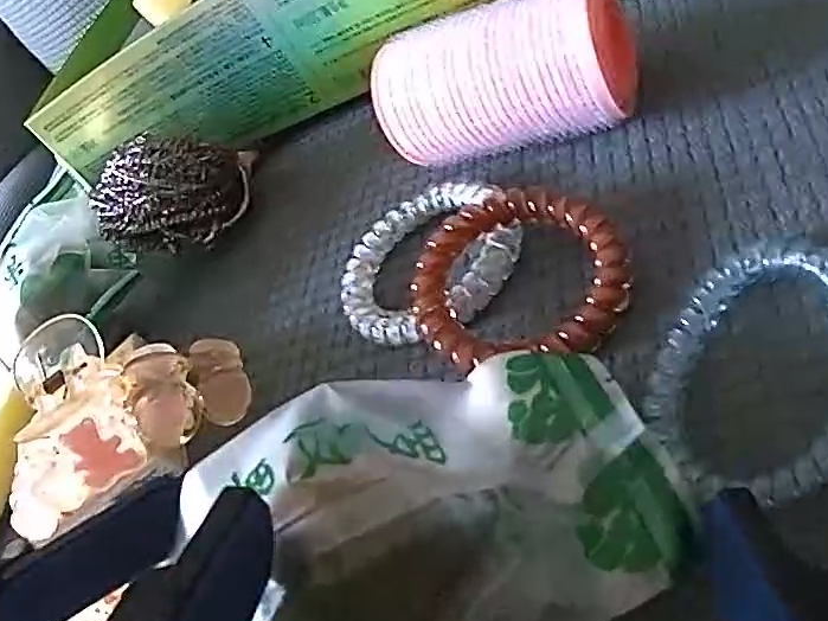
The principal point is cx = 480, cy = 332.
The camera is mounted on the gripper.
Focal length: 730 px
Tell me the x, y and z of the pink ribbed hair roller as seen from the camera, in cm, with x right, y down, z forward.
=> (1.4, -6.4, 18.2)
